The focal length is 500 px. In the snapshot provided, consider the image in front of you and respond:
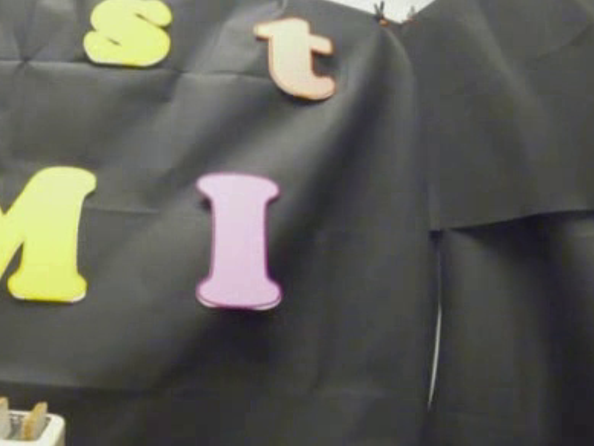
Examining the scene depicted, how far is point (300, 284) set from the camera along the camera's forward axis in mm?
991

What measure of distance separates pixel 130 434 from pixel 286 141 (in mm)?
765

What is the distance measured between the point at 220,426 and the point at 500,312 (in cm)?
61.5

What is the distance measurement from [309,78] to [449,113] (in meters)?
0.35

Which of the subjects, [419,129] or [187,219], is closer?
[187,219]

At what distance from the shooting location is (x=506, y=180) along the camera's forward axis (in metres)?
0.98

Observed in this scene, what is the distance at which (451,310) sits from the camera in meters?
1.04

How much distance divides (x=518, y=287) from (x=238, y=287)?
0.56 m

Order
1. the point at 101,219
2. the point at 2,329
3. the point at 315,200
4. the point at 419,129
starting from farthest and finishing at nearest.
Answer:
the point at 419,129 > the point at 315,200 > the point at 101,219 > the point at 2,329

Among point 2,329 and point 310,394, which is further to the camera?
point 310,394

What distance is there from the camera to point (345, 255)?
1052mm

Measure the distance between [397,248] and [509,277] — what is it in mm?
269

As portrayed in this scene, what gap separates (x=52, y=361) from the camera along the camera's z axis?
0.76m

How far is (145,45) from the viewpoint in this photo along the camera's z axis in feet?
3.53

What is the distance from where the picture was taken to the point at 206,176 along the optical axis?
0.99 metres

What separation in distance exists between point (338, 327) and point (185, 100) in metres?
0.64

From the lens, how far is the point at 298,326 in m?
0.96

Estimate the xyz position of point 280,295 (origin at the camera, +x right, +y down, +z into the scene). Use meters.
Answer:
(-0.033, 0.159, 0.953)

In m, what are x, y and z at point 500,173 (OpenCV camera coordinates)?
(0.443, -0.148, 1.002)

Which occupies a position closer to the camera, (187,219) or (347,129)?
(187,219)

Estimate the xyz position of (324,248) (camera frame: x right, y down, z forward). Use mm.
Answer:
(58, 58, 1049)

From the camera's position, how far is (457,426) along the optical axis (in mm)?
918

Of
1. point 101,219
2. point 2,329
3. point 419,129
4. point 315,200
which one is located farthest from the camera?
point 419,129
